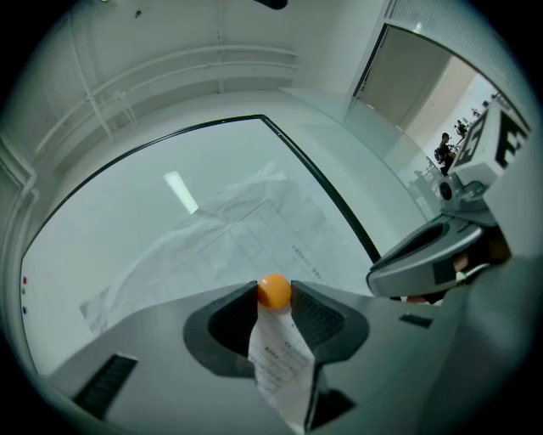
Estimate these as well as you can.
(1) how far apart point [274, 254] and the magnet seen at [275, 290]
Solution: 3.5 centimeters
(2) Could you figure out which of point [269, 234] and the magnet seen at [275, 290] is farther away?
Solution: point [269, 234]
(3) Could you work out the distance between point [244, 234] and point [269, 234]?
Solution: 2.6 centimeters
(4) Depth to point [309, 263], please.
Solution: 12.8 centimeters
(5) Looking at this photo, what's the depth of point [251, 194]?
Solution: 15.5 centimeters
(6) Give me the depth of point [276, 163].
Solution: 18.9 centimeters
